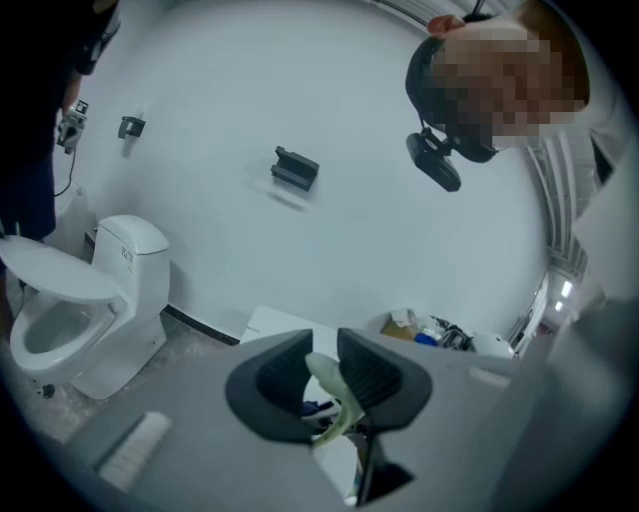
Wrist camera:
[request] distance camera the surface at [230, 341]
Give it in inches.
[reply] Roughly 31.6 inches.
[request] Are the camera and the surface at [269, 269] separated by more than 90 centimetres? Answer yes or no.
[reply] No
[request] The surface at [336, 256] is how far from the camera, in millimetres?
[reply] I'd estimate 699 millimetres.
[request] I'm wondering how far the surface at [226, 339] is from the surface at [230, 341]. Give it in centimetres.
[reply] roughly 2.9 centimetres
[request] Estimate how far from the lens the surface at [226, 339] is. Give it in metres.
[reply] Somewhere near 0.796 metres.
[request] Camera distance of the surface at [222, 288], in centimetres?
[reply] Roughly 71.3 centimetres from the viewpoint.
